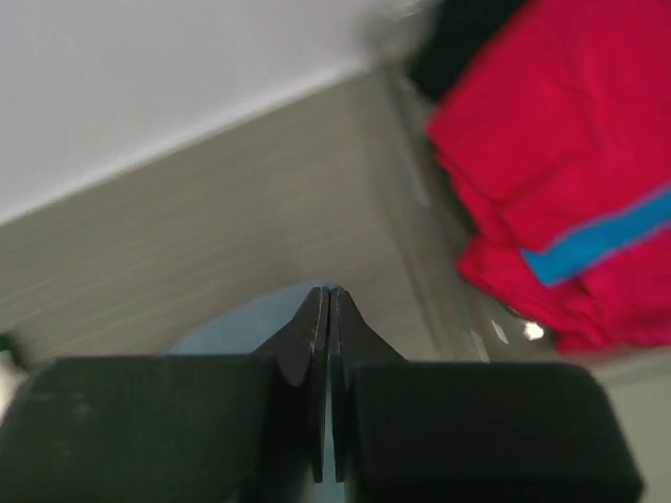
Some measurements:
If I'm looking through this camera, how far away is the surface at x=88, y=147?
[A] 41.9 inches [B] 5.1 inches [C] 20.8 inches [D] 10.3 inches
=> C
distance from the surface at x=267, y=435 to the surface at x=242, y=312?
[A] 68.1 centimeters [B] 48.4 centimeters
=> B
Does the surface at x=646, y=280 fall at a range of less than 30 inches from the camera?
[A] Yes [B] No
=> A
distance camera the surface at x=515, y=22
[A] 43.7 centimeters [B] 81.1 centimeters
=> A
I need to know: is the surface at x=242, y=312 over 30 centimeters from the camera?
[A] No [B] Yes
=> B
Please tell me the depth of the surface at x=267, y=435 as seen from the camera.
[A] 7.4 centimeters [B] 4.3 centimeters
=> B
